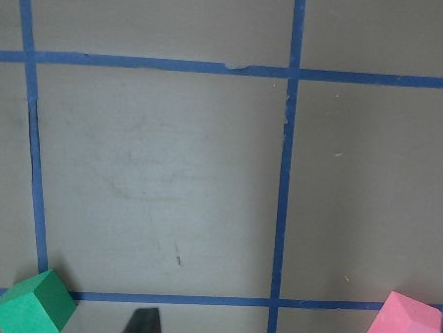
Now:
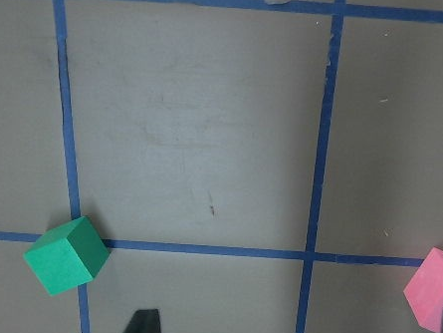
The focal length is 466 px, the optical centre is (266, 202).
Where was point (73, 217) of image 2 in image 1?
[40, 271]
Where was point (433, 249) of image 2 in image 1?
[392, 293]
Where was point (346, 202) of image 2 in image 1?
[308, 250]
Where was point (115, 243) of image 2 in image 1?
[83, 295]
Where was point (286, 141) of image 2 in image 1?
[248, 193]
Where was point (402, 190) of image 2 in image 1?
[360, 237]
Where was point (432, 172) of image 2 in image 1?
[387, 220]
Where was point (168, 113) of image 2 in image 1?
[135, 168]
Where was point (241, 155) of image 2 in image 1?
[206, 207]
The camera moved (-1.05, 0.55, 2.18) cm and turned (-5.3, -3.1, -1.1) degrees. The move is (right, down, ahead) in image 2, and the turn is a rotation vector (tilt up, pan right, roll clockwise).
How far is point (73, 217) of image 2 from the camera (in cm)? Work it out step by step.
In image 1: (40, 271)
Lens distortion: small
Corrected for the turn = (40, 271) rotated by (5.3, 3.1, 1.1) degrees = (71, 222)
Disparity in y = 222 - 217 = 5 px, too small to triangulate
Estimated depth: about 47.1 cm
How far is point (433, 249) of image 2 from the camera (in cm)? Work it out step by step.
In image 1: (392, 293)
Lens distortion: small
Corrected for the turn = (392, 293) rotated by (5.3, 3.1, 1.1) degrees = (416, 253)
Disparity in x = 416 - 433 = -17 px
Pixels from centre = 416 - 266 = 150 px
Depth = (focal length * move right - pixels from centre * move ahead) / disparity = (466 * (-1.05) - 150 * 2.18) / (-17) = (-489.3 - 327) / (-17) = -816.3 / (-17) = 48.0 cm
